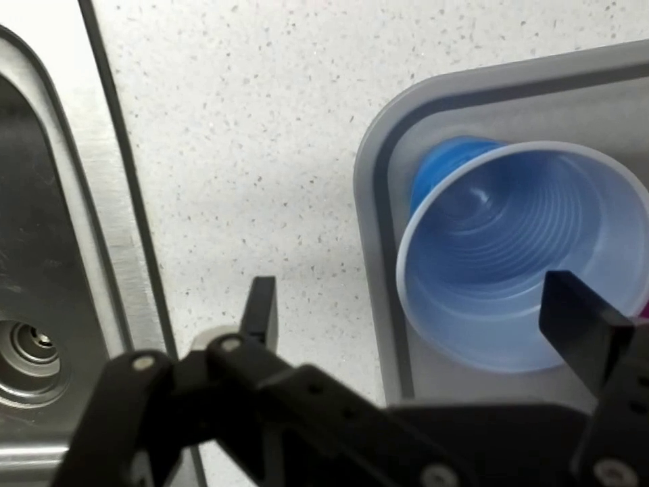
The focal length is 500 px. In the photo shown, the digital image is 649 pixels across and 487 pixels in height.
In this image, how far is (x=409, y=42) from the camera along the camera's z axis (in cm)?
27.0

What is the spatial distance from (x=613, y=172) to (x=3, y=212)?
44.4cm

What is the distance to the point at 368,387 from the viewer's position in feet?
1.146

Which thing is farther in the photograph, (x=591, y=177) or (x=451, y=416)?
(x=591, y=177)

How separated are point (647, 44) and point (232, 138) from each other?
0.759ft

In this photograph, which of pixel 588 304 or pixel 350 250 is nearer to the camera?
pixel 588 304

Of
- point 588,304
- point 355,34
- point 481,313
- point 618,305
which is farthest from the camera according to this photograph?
point 355,34

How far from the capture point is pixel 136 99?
0.937ft

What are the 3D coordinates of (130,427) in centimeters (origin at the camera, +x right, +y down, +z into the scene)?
(-3.5, 3.3, 8.9)

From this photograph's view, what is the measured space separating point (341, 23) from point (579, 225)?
0.159 meters

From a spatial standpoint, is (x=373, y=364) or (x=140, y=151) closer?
(x=140, y=151)

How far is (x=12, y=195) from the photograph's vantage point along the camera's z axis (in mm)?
407

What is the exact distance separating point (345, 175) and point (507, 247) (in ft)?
0.331

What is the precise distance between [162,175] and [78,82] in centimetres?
6.8

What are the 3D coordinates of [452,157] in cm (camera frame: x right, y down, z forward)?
(6.3, -4.3, 24.6)

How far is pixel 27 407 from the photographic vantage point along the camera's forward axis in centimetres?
51.4

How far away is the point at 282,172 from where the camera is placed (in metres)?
0.298

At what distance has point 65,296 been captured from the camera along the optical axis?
451mm

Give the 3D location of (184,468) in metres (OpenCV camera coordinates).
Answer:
(-0.107, 0.172, 0.377)

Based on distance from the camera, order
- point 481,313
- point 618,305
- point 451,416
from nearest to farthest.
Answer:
point 451,416, point 618,305, point 481,313

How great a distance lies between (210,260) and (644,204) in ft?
0.775

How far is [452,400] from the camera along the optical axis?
352mm

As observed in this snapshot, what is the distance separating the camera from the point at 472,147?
25.0cm
